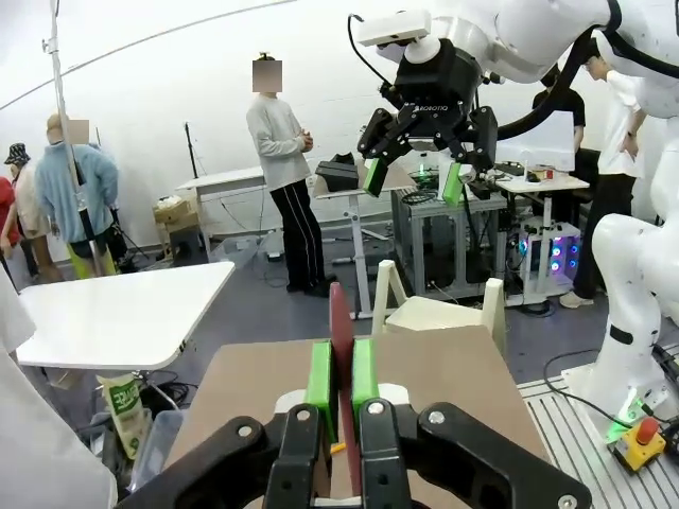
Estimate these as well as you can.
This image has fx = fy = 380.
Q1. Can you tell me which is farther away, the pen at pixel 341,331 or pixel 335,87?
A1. pixel 335,87

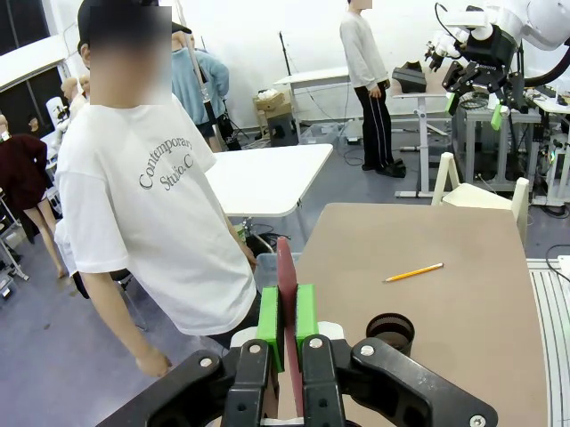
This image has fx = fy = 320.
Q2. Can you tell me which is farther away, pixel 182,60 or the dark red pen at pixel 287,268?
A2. pixel 182,60

